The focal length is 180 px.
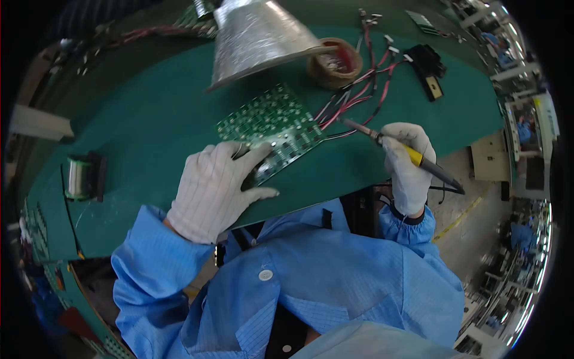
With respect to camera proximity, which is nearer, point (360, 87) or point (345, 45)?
point (345, 45)

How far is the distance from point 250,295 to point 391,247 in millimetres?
205

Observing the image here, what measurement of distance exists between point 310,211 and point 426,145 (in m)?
0.328

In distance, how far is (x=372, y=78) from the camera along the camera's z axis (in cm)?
29.5

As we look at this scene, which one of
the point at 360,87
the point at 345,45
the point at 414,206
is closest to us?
the point at 414,206

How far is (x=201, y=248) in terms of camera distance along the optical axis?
19.4 cm

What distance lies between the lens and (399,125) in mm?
177

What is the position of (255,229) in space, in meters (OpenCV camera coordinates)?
(-0.070, 0.118, 0.435)

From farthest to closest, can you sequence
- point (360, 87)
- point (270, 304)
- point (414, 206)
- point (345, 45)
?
1. point (360, 87)
2. point (345, 45)
3. point (414, 206)
4. point (270, 304)

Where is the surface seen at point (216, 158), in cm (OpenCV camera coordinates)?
(-7.8, -2.6, 20.2)

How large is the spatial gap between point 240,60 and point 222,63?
2.6 centimetres

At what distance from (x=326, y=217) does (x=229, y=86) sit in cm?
36.5

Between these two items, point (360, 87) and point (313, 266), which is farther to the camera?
point (360, 87)

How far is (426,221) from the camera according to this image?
245mm

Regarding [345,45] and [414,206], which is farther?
[345,45]

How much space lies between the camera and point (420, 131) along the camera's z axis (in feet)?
0.546

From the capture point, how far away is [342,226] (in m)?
0.462

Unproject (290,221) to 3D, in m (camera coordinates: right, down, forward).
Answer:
(0.015, 0.098, 0.438)

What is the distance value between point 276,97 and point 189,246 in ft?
0.819

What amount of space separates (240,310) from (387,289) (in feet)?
0.610

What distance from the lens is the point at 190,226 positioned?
0.624ft

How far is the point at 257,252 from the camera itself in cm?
28.7

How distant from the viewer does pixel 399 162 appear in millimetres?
180
